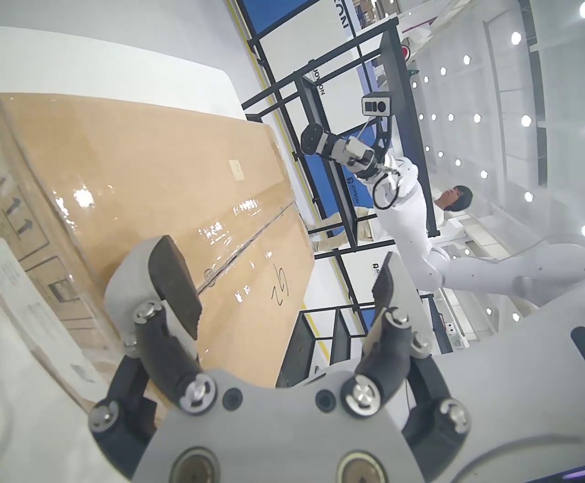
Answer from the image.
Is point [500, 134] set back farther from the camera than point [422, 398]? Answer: yep
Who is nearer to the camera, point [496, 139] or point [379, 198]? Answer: point [379, 198]
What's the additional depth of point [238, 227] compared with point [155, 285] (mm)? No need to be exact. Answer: 114
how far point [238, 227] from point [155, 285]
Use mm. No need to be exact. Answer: 118
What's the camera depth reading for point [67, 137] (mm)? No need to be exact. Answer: 84
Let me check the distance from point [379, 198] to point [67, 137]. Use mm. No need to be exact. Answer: 522
